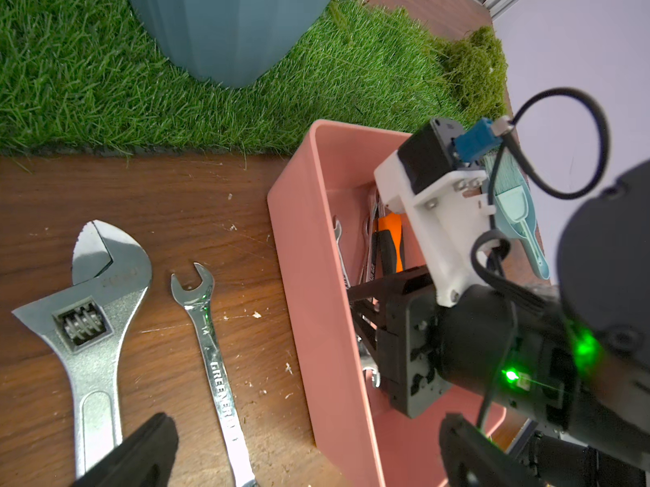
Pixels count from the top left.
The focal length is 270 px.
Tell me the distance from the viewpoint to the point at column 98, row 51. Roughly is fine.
Approx. 17 centimeters
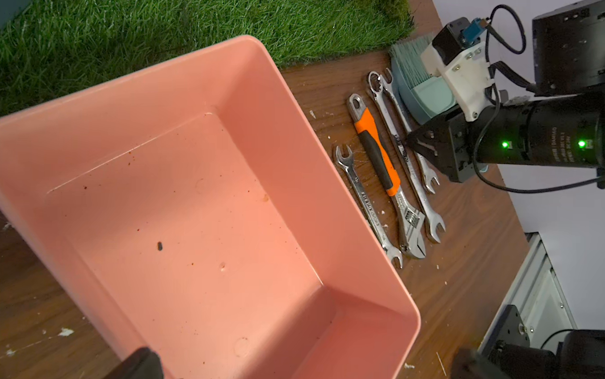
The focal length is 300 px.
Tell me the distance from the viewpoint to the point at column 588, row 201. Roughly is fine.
Approx. 56 centimeters
